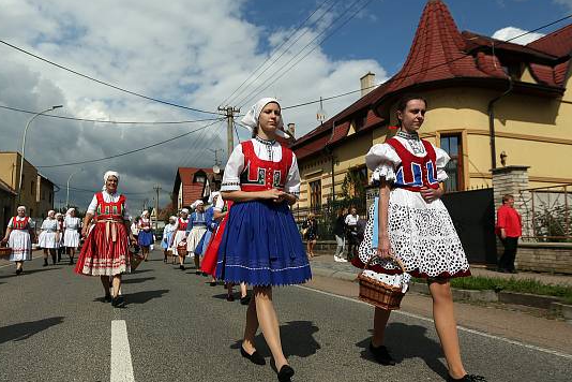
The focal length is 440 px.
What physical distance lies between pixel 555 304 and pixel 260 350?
4.44 meters

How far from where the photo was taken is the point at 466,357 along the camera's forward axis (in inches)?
152

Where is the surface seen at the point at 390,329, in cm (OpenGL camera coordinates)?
(113, -153, -493)

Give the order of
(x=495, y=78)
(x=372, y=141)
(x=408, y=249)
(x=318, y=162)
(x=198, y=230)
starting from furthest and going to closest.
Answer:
(x=318, y=162), (x=372, y=141), (x=495, y=78), (x=198, y=230), (x=408, y=249)

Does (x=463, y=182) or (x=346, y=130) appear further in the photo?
(x=346, y=130)

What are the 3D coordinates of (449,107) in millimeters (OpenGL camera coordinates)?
(5968, 3033, -17163)

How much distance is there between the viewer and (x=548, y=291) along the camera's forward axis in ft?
23.1

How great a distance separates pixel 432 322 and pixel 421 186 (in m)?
2.74

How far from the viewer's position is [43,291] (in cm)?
778

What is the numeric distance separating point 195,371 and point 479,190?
11.6m

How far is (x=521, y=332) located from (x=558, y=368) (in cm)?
158

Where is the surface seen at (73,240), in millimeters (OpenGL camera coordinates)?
(-8297, -1943, -16586)

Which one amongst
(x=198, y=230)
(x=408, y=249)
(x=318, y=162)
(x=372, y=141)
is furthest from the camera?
(x=318, y=162)

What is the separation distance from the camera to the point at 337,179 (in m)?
24.1

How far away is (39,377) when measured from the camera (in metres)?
2.90

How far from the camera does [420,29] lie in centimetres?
1997

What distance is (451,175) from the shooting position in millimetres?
17459

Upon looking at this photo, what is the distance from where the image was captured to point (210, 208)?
1010 centimetres

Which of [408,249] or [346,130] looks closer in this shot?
[408,249]

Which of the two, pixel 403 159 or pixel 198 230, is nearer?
pixel 403 159

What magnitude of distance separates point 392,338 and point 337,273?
7482 millimetres

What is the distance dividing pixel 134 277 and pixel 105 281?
4553 mm

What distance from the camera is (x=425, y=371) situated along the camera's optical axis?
3378mm
